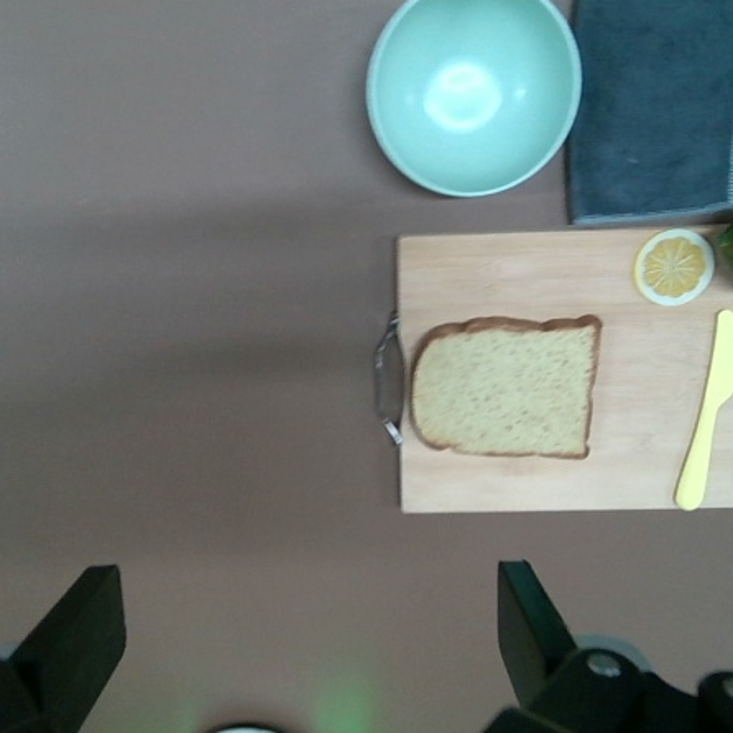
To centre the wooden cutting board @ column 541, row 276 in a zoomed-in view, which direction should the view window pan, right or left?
right
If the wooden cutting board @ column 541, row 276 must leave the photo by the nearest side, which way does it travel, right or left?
right
